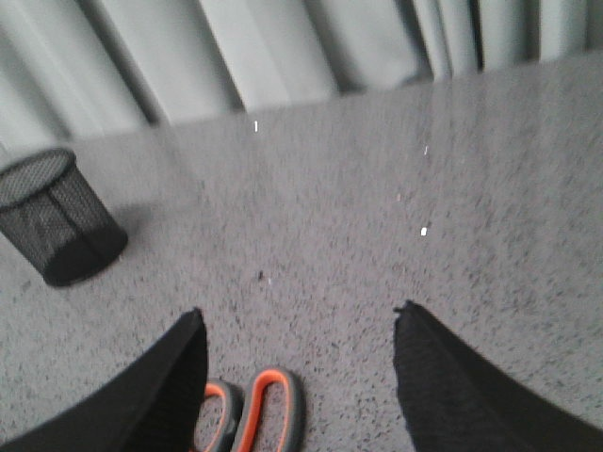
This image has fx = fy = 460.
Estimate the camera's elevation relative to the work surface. ~0.238 m.
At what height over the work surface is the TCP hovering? ~0.144 m.
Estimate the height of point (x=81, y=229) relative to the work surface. ~0.039 m.
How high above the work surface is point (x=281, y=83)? ~0.024 m.
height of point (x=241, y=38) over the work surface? ~0.085 m.
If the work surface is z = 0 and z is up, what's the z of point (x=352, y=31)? ~0.052 m.
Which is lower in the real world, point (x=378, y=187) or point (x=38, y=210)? Point (x=378, y=187).
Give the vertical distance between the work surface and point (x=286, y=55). ~0.056 m.
